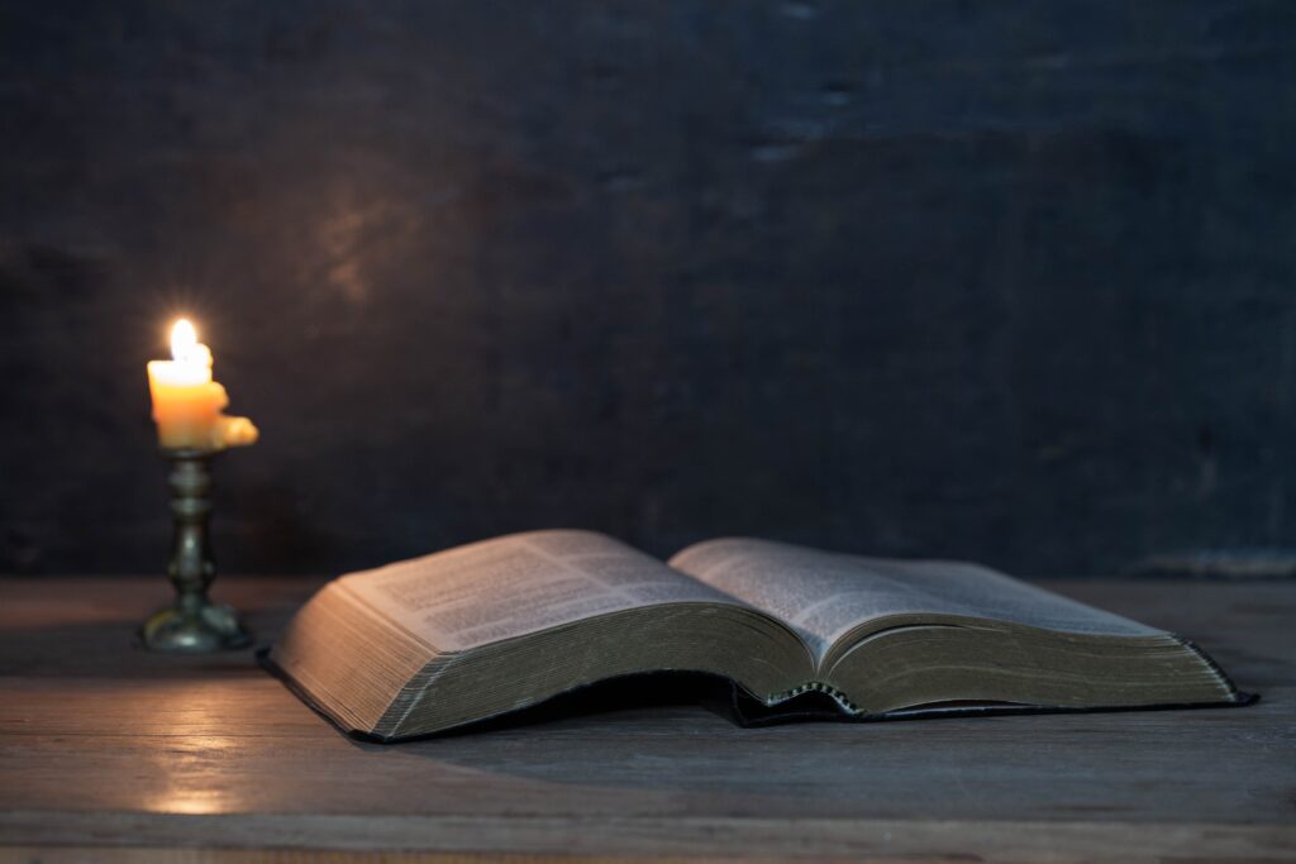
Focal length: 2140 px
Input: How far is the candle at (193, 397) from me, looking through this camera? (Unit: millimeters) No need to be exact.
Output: About 788mm.
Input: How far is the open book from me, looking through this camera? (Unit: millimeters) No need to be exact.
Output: About 683mm.
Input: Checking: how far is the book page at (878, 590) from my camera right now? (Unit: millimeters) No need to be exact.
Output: About 734mm.
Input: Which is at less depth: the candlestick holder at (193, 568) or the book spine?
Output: The book spine.
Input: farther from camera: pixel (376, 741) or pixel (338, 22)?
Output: Pixel (338, 22).
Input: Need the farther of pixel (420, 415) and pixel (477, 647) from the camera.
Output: Pixel (420, 415).
